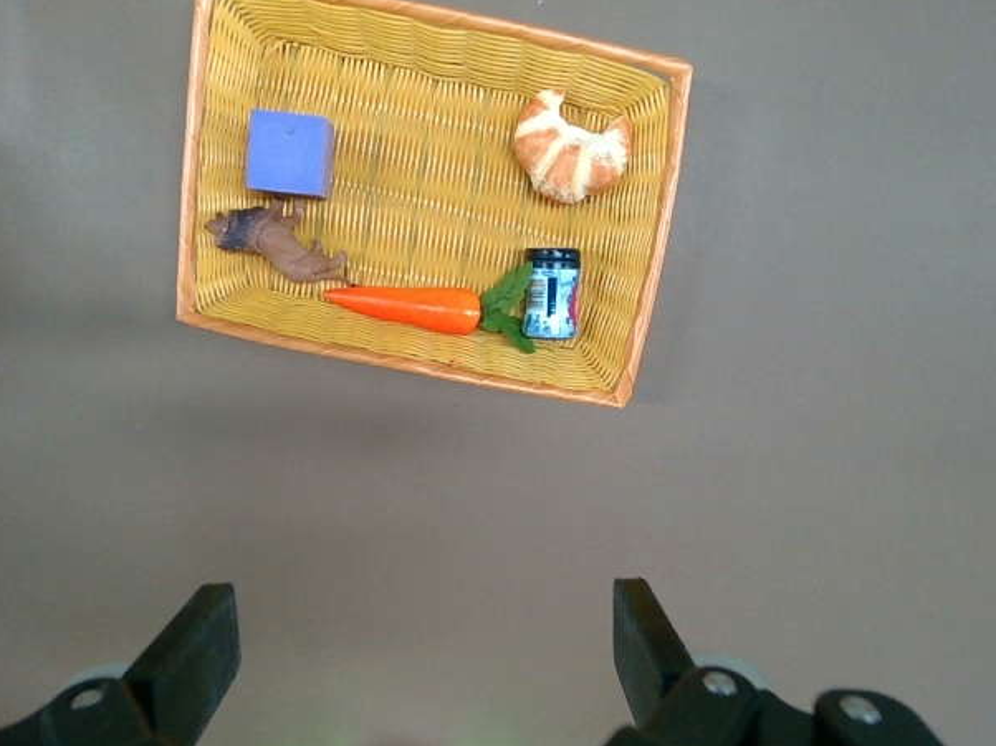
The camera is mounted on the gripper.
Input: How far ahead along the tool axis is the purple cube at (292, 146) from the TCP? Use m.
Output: Approx. 0.374 m.
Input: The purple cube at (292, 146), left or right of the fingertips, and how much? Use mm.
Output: Something like 129 mm to the left.
